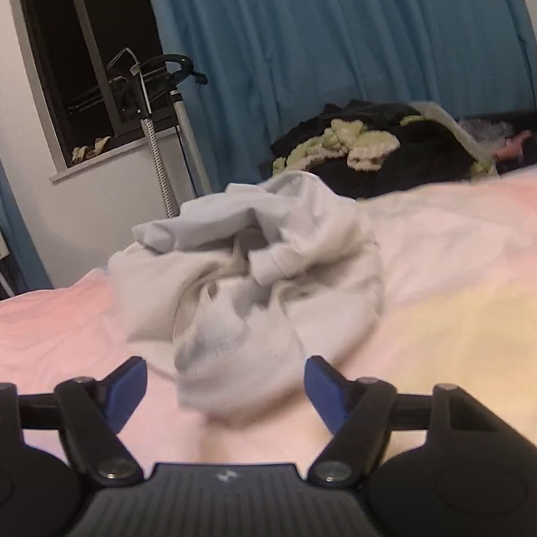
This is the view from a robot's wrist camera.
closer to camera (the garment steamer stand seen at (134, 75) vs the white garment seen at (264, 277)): white garment
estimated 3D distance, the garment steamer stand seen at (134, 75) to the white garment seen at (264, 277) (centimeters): 105.6
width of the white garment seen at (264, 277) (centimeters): 22.1
